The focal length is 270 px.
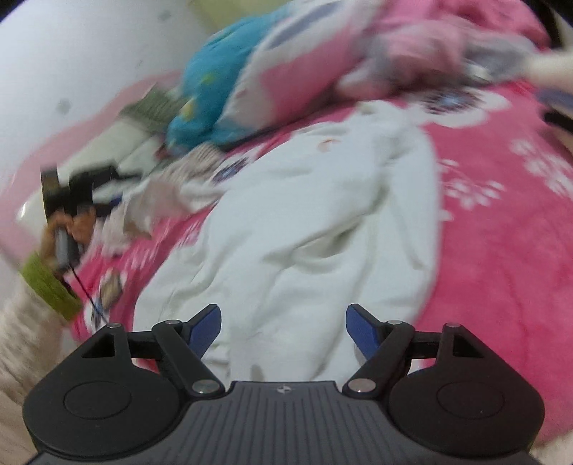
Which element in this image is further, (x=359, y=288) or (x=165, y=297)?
(x=165, y=297)

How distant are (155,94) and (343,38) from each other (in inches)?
41.25

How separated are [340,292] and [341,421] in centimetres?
15.8

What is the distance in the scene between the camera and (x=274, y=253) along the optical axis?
226 mm

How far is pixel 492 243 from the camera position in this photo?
0.588 feet

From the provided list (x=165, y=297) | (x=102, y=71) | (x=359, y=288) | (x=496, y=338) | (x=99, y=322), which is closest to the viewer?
(x=496, y=338)

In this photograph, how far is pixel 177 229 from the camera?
0.571m

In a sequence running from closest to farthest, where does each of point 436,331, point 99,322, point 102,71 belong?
point 436,331 < point 99,322 < point 102,71

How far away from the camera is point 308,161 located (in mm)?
455

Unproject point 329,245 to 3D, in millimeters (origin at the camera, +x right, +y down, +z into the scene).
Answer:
(40, 0, 240)

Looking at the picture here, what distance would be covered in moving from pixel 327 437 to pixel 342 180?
0.270 m

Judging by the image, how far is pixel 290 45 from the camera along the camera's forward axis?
51.8 cm

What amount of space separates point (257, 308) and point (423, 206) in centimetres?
18.7

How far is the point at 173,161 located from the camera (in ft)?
3.602

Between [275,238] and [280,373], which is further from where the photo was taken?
[275,238]

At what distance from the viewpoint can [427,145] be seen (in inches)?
12.08

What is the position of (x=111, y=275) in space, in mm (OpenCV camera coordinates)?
(-459, 79, 599)

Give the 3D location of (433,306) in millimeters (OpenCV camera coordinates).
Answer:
(112, 45, 178)

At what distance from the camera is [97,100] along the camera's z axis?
0.959m

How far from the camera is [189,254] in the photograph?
0.385 meters

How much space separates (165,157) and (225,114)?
577mm

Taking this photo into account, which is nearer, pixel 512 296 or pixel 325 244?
pixel 512 296

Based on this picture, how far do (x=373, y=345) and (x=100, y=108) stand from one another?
1492mm
